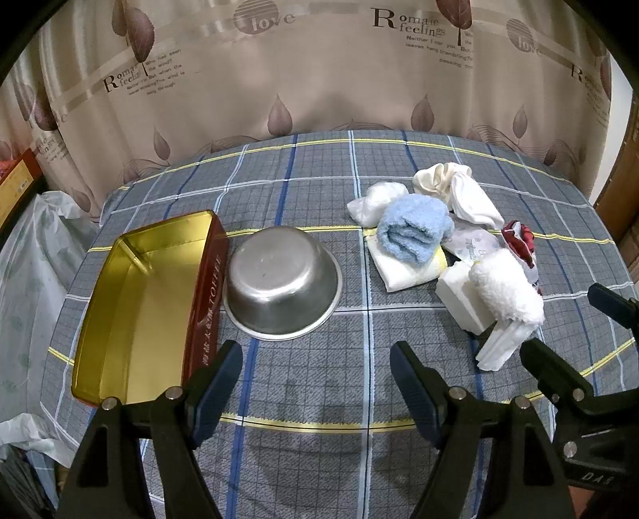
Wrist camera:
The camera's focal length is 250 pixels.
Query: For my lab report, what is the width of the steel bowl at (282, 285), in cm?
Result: 10.7 cm or so.
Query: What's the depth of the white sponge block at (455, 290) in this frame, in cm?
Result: Estimated at 19.8 cm.
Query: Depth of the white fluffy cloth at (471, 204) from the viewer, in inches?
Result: Maybe 9.1 in.
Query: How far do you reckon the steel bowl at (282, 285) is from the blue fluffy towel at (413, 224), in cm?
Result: approx 12.3 cm
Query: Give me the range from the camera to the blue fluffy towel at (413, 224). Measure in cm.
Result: Approximately 19.5 cm.
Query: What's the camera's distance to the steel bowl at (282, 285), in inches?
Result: Looks like 8.0 in.
